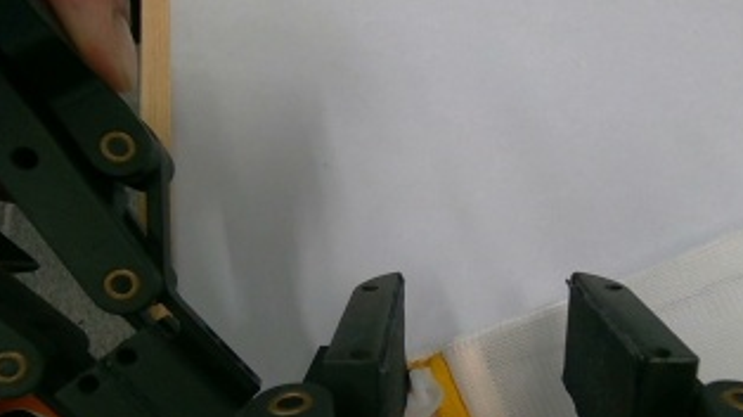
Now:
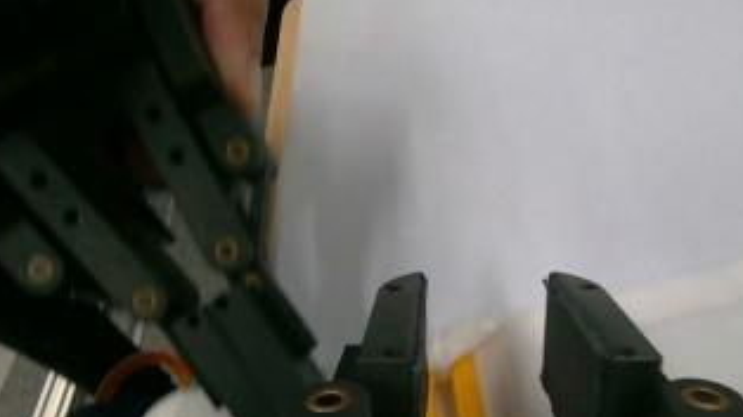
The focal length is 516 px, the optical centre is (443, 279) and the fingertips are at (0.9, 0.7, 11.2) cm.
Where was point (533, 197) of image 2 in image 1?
[482, 186]
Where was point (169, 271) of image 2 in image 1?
[36, 312]
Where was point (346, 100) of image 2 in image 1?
[242, 80]
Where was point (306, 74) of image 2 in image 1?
[186, 49]
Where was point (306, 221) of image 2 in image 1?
[212, 229]
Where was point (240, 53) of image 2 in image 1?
[98, 7]
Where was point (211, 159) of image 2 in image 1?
[80, 159]
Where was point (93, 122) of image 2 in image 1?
out of view
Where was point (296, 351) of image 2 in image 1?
[237, 400]
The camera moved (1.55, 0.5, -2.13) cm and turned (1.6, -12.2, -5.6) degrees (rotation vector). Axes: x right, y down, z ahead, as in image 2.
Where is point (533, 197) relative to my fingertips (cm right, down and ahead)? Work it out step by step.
Same point in image 1: (482, 186)
Lens distortion: small
With the camera's turn undone = (482, 186) rotated by (-1.6, 12.2, 5.6) degrees = (604, 207)
Parallax in x = 604 - 533 = 71 px
Pixels from centre = 604 - 443 = 161 px
Depth = (focal length * move right - pixels from centre * move ahead) / parallax = (516 * 1.55 - 161 * (-2.13)) / 71 = (799.8 - (-342.93)) / 71 = 1142.73 / 71 = 16.1 cm
Right of the camera = (x - centre x) * depth / focal length = (533 - 443) * 16.1 / 516 = 2.8 cm
Down from the camera = (y - centre y) * depth / focal length = (197 - 279) * 16.1 / 516 = -2.6 cm
From the fingertips = (right, down, depth) - fingertips = (2.8, -2.6, 16.1) - (0.9, 0.7, 11.2) = (1.9, -3.3, 4.9) cm
Would closing now pinch that exact spot? no
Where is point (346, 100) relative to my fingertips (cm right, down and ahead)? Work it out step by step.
Same point in image 1: (242, 80)
Lens distortion: small
With the camera's turn undone = (242, 80) rotated by (-1.6, 12.2, 5.6) degrees = (380, 94)
Parallax in x = 380 - 346 = 34 px
Pixels from centre = 380 - 443 = -63 px
Depth = (focal length * move right - pixels from centre * move ahead) / parallax = (516 * 1.55 - (-63) * (-2.13)) / 34 = (799.8 - 134.19) / 34 = 665.61 / 34 = 19.6 cm
Right of the camera = (x - centre x) * depth / focal length = (346 - 443) * 19.6 / 516 = -3.7 cm
Down from the camera = (y - centre y) * depth / focal length = (100 - 279) * 19.6 / 516 = -6.8 cm
From the fingertips = (right, down, depth) - fingertips = (-3.7, -6.8, 19.6) - (0.9, 0.7, 11.2) = (-4.6, -7.5, 8.4) cm
Would closing now pinch that exact spot? no
